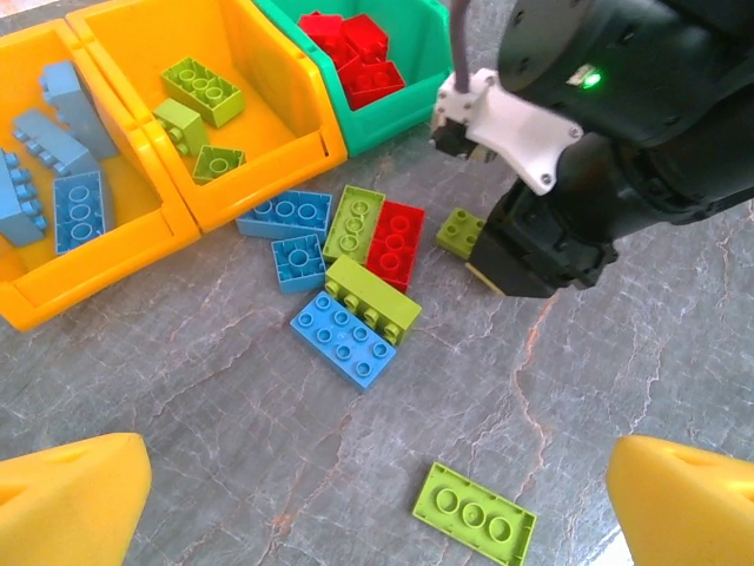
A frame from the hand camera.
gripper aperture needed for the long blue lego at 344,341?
3.2 centimetres
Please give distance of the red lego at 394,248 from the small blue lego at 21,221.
25.0 centimetres
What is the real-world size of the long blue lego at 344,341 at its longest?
6.3 centimetres
